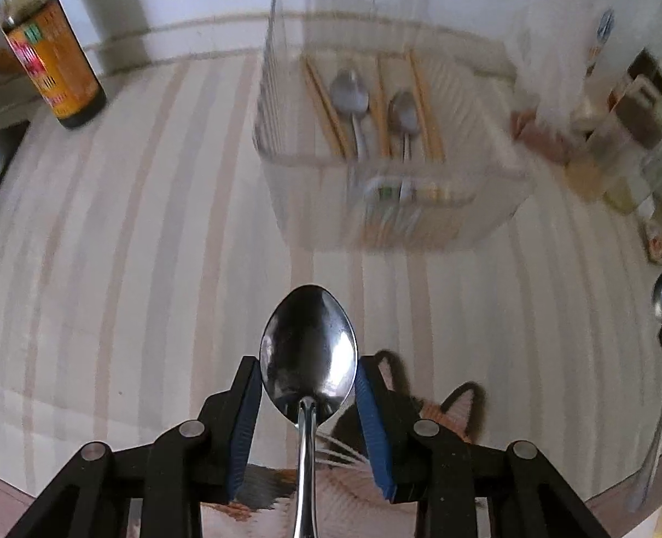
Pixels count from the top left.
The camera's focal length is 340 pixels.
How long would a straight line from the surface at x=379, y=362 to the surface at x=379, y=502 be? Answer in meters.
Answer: 0.093 m.
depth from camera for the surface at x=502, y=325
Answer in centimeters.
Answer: 22.1 cm.
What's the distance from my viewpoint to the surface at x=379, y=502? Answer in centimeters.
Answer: 17.2 cm.
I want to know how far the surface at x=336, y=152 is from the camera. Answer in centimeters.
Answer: 26.0 cm.
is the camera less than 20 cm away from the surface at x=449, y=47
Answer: Nope.
